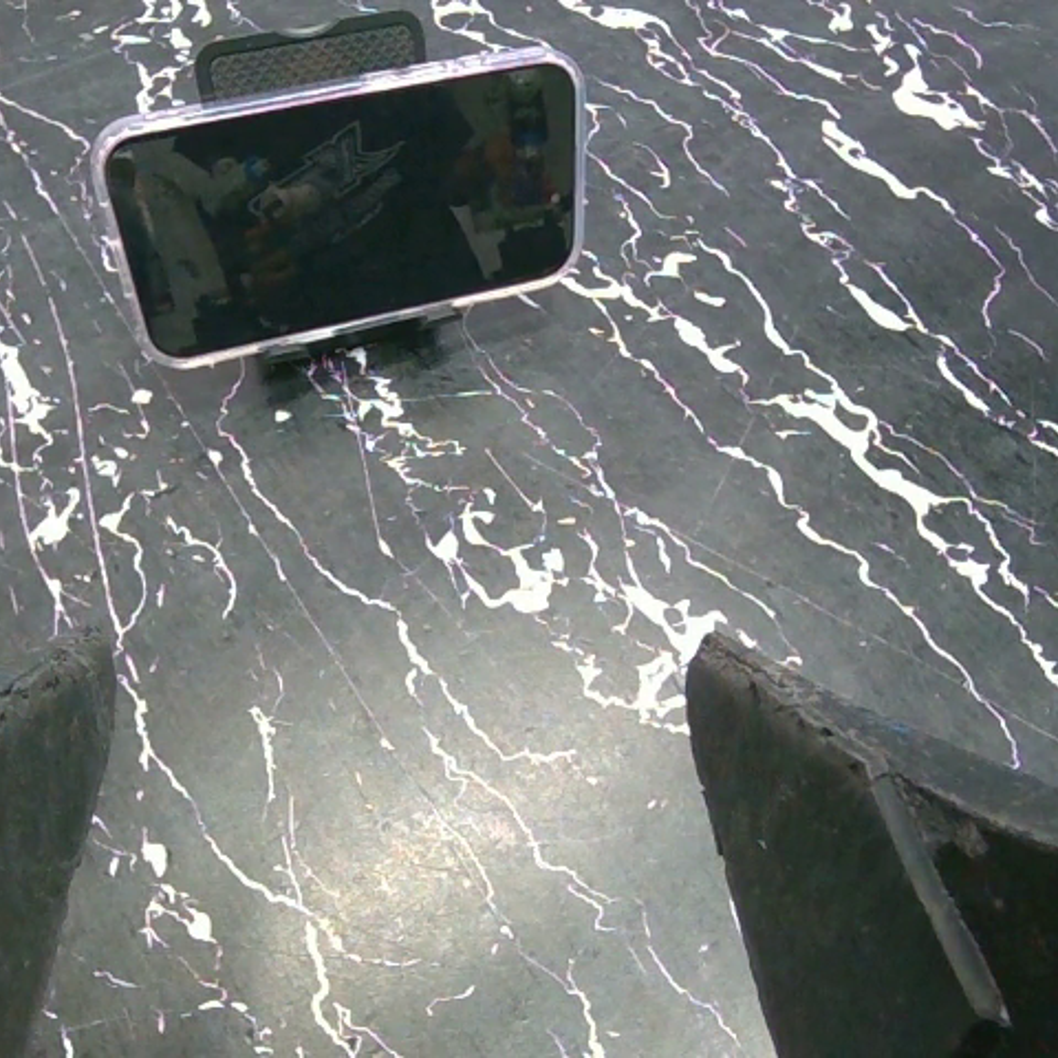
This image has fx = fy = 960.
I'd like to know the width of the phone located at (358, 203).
7.4 cm

